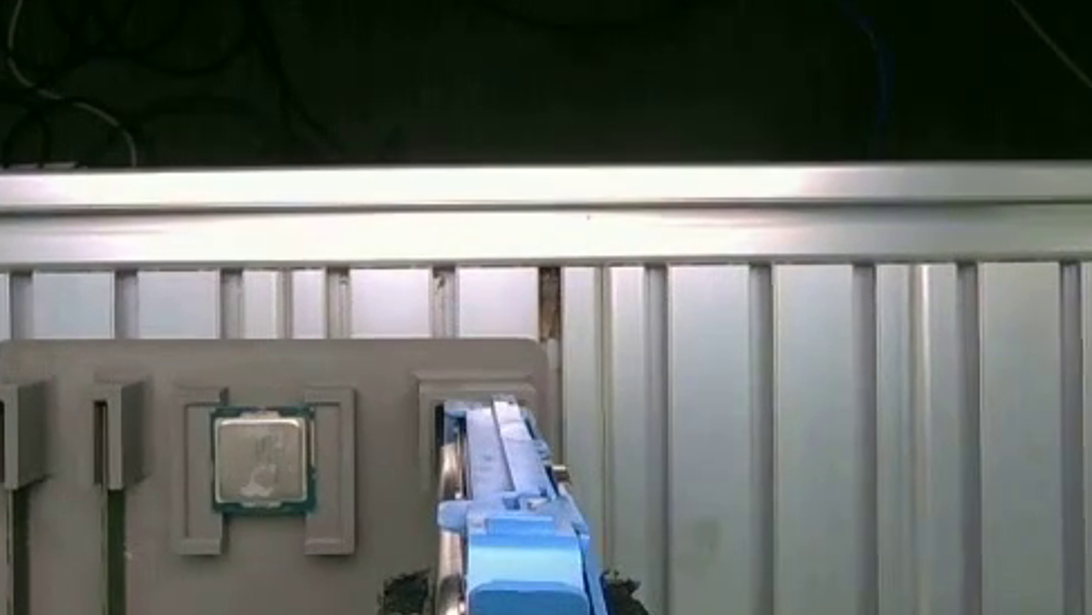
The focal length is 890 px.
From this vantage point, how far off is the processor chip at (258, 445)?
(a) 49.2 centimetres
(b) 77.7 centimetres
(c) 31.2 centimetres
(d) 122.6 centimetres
c
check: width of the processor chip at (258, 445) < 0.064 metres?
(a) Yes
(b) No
a
